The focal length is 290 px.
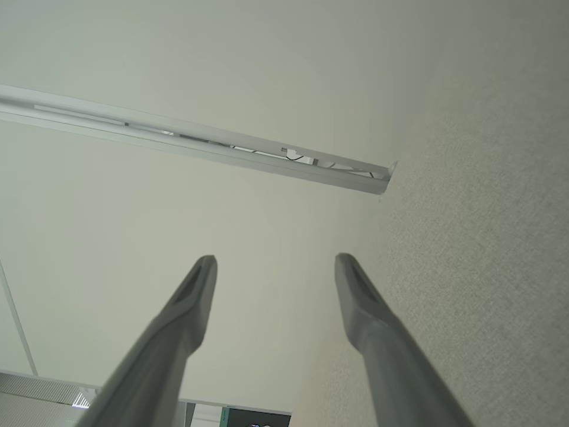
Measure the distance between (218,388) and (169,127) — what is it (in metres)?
0.896

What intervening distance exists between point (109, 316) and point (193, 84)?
0.721m

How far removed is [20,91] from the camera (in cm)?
54.5

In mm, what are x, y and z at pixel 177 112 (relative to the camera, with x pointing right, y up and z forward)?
(-236, 223, 632)

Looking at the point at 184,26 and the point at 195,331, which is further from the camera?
the point at 184,26

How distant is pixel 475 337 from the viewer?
20.0cm

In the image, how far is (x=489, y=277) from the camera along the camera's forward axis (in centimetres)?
20.0

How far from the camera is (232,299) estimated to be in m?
0.847

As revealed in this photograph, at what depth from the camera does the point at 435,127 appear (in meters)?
0.329

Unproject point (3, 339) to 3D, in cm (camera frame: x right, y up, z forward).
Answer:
(-91.3, -41.0, 87.7)

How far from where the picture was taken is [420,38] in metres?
0.571

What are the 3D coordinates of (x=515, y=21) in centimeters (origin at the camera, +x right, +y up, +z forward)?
(18.8, 15.7, 23.5)

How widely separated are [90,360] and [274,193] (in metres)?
0.863

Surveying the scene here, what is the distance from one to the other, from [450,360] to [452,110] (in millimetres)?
234

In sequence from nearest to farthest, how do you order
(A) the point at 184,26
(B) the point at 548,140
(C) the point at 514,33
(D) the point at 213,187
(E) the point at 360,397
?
(B) the point at 548,140, (C) the point at 514,33, (E) the point at 360,397, (A) the point at 184,26, (D) the point at 213,187

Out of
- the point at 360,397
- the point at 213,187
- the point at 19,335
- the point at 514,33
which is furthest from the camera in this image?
the point at 19,335

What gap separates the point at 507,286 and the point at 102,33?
2.433ft

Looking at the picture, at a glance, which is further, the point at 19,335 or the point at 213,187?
the point at 19,335

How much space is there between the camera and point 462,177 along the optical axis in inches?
10.12

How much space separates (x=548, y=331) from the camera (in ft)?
0.507

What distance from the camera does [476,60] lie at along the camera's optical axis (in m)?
0.279

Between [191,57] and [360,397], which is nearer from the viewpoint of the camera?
[360,397]

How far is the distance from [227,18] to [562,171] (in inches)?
23.21
